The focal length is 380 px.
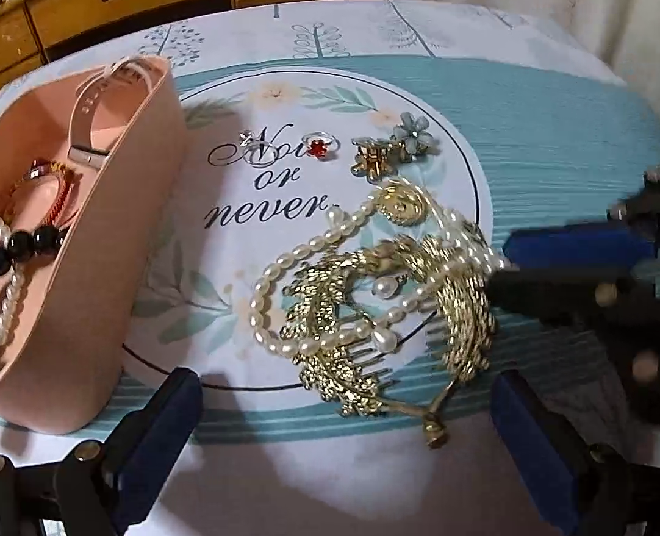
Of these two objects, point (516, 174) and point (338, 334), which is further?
point (516, 174)

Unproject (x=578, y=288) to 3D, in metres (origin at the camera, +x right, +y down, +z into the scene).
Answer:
(0.073, 0.006, 0.093)

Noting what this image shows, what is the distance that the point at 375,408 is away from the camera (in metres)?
0.113

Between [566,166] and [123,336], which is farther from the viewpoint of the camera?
[566,166]

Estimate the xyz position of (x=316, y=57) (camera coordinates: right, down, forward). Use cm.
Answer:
(-1.0, -14.4, 22.9)

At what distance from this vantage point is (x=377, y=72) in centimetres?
21.8

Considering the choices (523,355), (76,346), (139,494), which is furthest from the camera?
(523,355)

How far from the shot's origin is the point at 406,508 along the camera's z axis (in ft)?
0.316

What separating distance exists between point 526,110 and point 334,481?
230mm

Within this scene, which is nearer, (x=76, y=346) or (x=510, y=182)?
(x=76, y=346)

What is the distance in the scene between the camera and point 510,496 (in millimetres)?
95

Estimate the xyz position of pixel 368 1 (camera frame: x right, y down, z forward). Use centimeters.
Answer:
(3.5, -26.1, 29.9)

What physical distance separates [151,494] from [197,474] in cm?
3.1

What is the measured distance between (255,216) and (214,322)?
1.94 inches

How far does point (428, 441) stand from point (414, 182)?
11.0 centimetres

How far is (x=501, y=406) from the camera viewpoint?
101 millimetres

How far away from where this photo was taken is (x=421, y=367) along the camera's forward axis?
0.396 ft

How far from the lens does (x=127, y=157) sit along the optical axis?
12.1 cm

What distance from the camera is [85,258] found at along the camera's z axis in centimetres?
10.1

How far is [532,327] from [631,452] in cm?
6.9

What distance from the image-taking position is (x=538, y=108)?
0.668 feet

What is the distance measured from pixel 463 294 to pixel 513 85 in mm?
181

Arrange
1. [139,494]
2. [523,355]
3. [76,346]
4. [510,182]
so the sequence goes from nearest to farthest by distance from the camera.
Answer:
[139,494]
[76,346]
[523,355]
[510,182]
